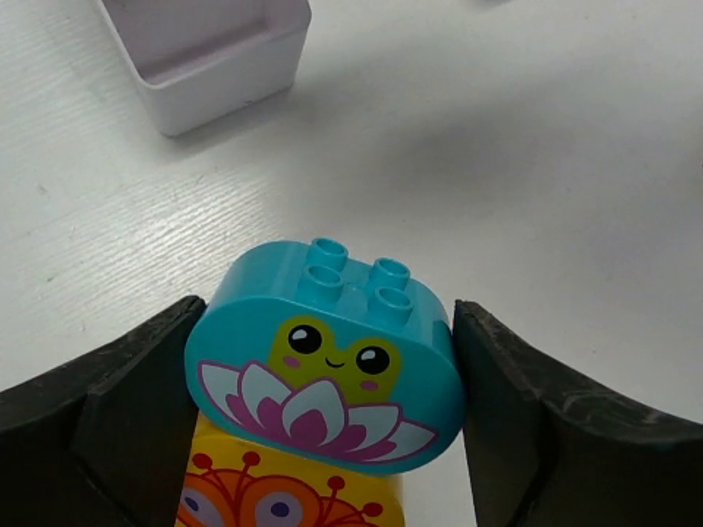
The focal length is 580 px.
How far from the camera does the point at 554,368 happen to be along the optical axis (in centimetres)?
9.7

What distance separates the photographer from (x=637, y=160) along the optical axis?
39.8 cm

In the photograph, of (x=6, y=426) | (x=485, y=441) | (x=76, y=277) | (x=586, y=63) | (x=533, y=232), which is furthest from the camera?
(x=586, y=63)

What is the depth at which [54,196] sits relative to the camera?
323 millimetres

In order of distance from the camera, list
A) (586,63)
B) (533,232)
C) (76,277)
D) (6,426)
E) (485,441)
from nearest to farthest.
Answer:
(6,426) → (485,441) → (76,277) → (533,232) → (586,63)

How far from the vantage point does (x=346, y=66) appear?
14.49 inches

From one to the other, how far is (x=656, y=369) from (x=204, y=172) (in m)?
0.32

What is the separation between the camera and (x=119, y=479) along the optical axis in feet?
0.30

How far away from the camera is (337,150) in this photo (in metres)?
0.36

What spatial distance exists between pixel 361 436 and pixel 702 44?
0.44 meters

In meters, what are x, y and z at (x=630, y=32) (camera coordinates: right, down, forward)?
(0.205, -0.169, 0.414)

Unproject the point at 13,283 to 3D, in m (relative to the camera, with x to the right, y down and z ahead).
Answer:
(-0.185, 0.011, 0.313)

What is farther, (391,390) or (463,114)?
(463,114)

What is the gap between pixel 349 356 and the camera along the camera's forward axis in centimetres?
12.0

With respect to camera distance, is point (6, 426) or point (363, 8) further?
point (363, 8)

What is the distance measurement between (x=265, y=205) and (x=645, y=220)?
10.15 inches

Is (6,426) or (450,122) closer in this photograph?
(6,426)

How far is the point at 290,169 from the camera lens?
0.35m

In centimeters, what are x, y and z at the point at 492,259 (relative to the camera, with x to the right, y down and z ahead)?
(9.0, -0.3, 36.7)

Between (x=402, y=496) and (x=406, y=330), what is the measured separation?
0.156 feet

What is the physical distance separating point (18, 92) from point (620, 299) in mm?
395

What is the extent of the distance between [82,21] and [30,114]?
0.07 m

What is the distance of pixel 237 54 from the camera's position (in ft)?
0.93
